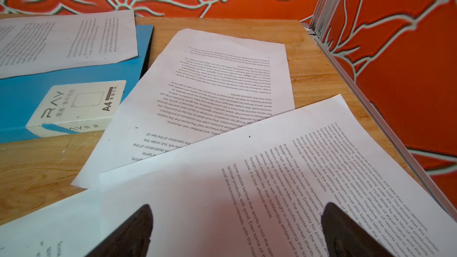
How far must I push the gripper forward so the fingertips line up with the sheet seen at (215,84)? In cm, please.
Approx. 19.2 centimetres.
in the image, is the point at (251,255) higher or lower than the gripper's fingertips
Lower.
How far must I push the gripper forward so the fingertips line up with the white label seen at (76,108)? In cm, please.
Approx. 11.8 centimetres.
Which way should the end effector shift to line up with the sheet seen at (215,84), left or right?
Left.
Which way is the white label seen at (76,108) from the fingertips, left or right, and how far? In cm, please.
17.7 centimetres left.
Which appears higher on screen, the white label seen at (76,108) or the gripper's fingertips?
The white label seen at (76,108).
